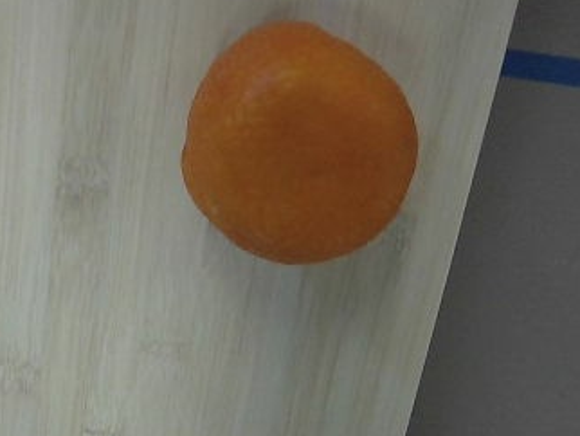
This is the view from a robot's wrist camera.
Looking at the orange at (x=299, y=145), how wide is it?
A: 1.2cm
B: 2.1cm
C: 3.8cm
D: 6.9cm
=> D
